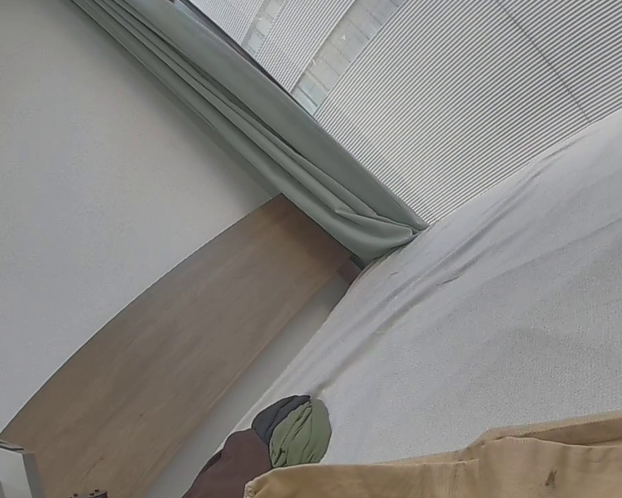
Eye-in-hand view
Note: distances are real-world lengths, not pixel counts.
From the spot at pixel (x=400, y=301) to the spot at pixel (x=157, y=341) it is 0.72 m.
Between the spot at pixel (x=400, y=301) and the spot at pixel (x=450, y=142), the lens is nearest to the spot at pixel (x=400, y=301).
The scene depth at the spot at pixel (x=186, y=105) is 1.59 m.
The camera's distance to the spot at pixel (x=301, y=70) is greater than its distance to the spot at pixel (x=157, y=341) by 0.37 m.
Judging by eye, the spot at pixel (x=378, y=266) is 1.25 m from the camera.
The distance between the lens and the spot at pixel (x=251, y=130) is 1.37 m.
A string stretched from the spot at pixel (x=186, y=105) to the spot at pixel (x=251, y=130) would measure 0.44 m.
